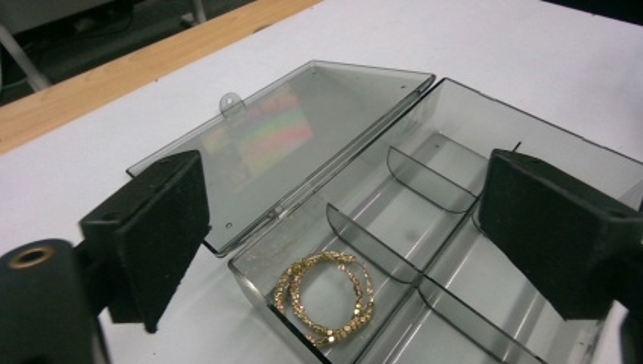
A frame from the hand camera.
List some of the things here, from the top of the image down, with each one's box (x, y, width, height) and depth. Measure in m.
clear plastic compartment box: [129, 62, 514, 300]; 0.222 m
gold beaded bracelet: [274, 252, 101, 95]; 0.178 m

